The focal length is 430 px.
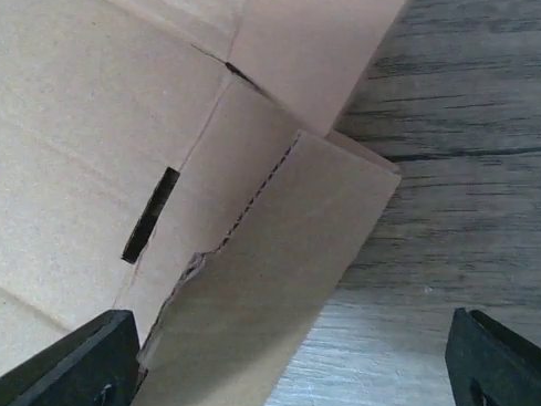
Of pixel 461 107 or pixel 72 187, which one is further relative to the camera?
pixel 72 187

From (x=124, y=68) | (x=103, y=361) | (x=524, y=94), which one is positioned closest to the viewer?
(x=103, y=361)

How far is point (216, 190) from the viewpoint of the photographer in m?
0.129

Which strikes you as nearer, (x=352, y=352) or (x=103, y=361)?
(x=103, y=361)

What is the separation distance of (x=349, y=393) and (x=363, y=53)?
94 millimetres

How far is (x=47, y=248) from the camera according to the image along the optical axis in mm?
149

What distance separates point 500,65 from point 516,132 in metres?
0.018

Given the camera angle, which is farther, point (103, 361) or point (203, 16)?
point (203, 16)

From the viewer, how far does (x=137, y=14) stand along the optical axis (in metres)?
0.132

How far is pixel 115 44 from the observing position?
0.134 metres

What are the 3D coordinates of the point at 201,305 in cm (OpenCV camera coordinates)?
(-1.6, 2.3, 10.1)

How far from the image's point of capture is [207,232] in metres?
0.132

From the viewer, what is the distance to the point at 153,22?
130mm

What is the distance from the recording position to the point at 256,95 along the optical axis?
0.402 ft

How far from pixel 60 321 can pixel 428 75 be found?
5.53 inches

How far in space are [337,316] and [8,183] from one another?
4.67 inches

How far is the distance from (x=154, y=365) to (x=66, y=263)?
0.211ft

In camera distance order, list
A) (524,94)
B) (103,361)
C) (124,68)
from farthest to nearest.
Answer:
(124,68) → (524,94) → (103,361)

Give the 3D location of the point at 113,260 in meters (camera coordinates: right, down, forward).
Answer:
(-0.051, 0.018, 0.142)

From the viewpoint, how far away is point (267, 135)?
12.3 cm

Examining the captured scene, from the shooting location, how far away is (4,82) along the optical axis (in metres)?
0.146

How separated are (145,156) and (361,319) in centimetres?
8.1

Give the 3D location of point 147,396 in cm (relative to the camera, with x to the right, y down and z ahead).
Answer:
(-2.8, 4.5, 10.3)
